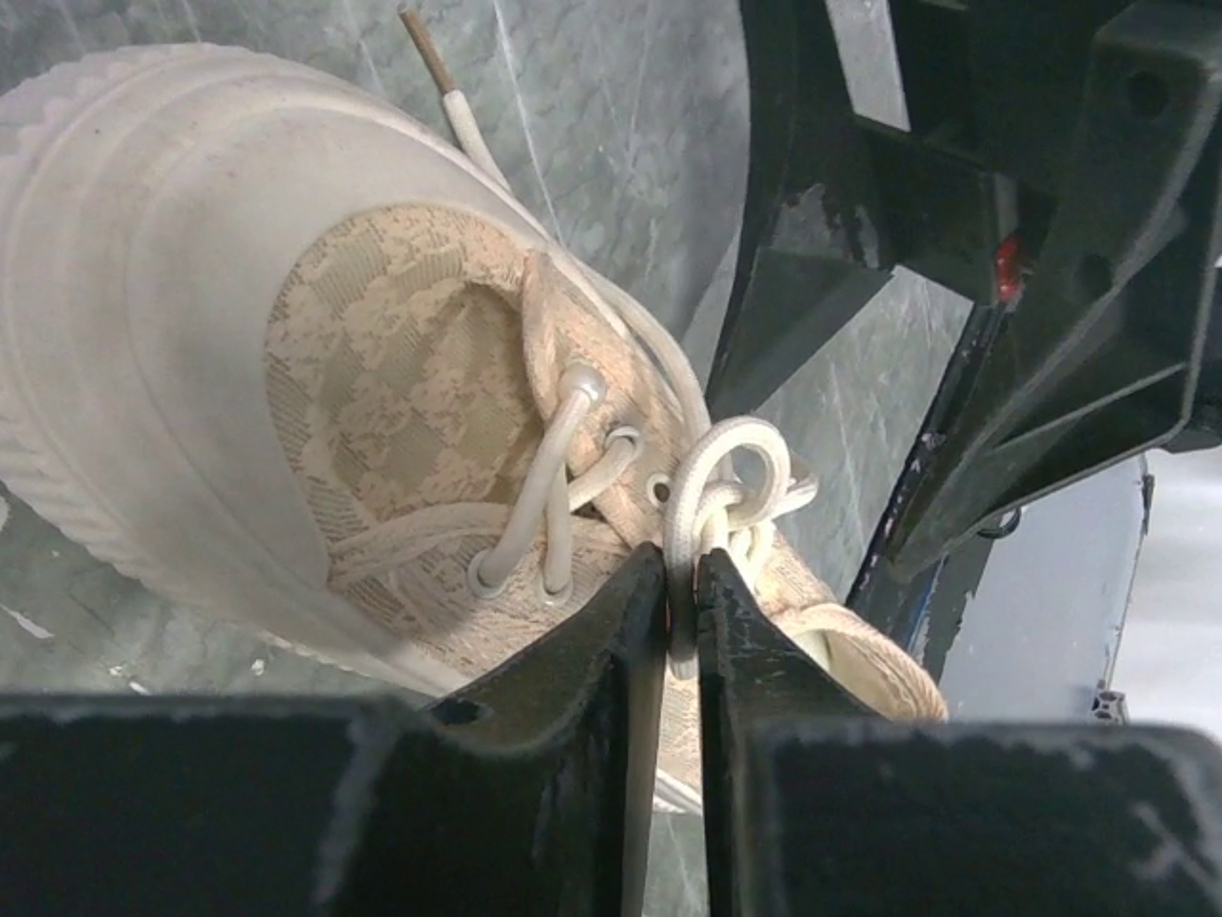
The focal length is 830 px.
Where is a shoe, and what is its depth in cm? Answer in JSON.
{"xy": [270, 352], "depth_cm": 11.5}
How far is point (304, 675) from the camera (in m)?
0.175
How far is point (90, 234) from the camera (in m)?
0.100
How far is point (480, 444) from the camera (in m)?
0.168
